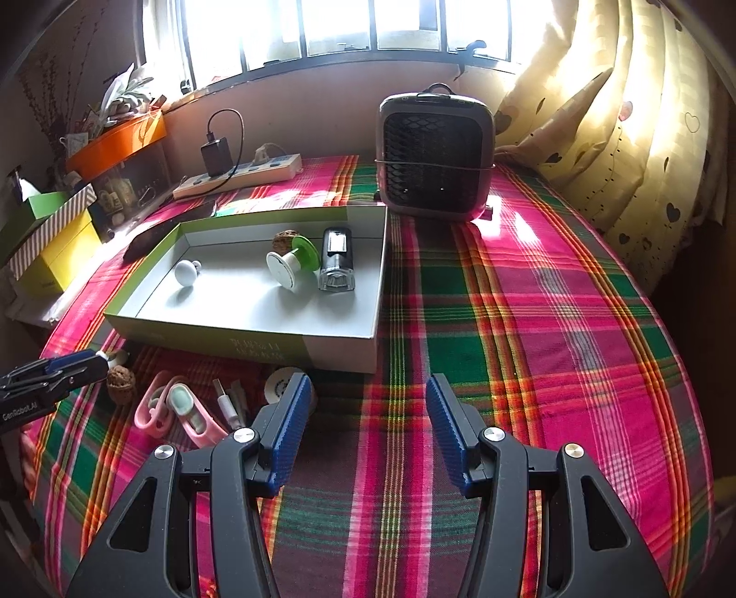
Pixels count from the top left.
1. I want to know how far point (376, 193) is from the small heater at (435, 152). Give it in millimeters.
116 mm
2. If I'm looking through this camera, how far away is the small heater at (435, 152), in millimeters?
229 mm
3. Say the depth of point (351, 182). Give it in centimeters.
38.4 cm
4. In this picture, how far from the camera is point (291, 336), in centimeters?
14.7 cm
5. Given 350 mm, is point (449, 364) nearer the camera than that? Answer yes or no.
yes
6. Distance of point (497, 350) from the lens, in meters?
0.171 m
